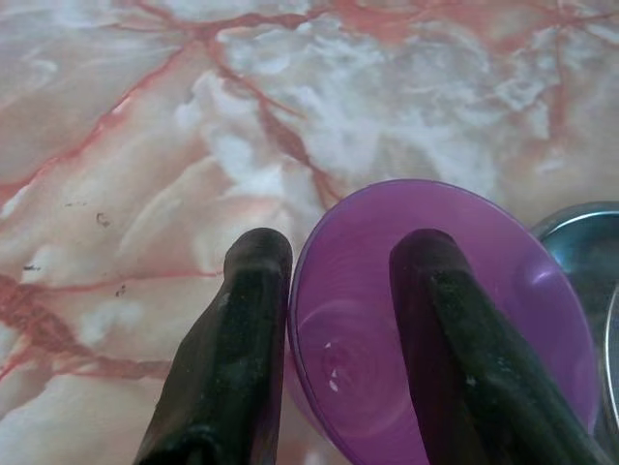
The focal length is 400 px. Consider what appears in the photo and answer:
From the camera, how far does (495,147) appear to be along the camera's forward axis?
243mm

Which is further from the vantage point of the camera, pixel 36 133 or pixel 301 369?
pixel 36 133

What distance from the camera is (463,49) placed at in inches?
11.22

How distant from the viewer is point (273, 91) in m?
0.227

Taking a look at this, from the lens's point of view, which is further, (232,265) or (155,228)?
(155,228)

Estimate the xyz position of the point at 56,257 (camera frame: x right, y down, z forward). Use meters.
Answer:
(-0.104, 0.011, 0.161)

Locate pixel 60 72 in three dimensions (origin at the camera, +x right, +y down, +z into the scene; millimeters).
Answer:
(-131, -83, 205)

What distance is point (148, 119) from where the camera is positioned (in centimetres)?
20.1

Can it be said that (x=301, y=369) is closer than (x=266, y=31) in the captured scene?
Yes

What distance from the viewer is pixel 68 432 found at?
0.443ft

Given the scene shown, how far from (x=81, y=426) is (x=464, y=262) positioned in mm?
140

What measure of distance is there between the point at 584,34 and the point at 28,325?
0.439 m

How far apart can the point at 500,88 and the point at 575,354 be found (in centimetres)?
22.3

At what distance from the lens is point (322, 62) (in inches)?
9.73

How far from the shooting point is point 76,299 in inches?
6.10

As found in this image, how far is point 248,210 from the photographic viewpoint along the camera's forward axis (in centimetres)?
18.8

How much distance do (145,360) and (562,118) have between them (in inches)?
11.74
